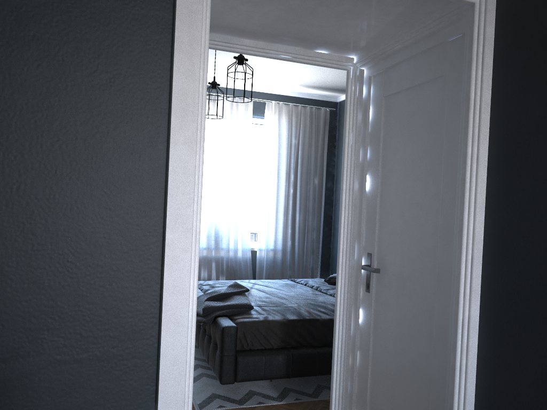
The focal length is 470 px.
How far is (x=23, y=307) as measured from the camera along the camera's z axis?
4.16 feet

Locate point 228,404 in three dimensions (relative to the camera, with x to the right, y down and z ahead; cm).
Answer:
(-31, 133, 328)

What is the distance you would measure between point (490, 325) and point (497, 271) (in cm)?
20

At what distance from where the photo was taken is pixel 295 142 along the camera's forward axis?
6.40 m

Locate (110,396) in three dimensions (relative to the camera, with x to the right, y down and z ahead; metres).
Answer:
(-0.46, 0.52, 1.35)

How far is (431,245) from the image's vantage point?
6.71 feet

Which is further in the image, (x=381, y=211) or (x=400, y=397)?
(x=381, y=211)

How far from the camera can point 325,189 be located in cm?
681

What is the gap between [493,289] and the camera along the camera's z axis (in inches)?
65.8

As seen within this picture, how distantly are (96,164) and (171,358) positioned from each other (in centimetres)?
59

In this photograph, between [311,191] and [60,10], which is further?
[311,191]

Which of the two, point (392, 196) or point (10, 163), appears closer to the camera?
point (10, 163)

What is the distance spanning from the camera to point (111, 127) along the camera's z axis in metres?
1.33

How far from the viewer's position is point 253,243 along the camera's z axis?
666cm

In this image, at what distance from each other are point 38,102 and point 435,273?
161cm

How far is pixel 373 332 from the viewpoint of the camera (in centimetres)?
245

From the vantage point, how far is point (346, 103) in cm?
263

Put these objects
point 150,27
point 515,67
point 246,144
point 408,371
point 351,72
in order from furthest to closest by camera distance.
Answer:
point 246,144 → point 351,72 → point 408,371 → point 515,67 → point 150,27

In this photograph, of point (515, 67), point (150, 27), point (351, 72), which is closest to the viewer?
point (150, 27)

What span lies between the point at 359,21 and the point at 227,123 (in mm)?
4128

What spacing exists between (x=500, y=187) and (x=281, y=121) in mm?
4804

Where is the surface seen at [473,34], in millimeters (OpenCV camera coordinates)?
(729, -648, 1727)

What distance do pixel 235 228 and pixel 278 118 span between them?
1.57 m
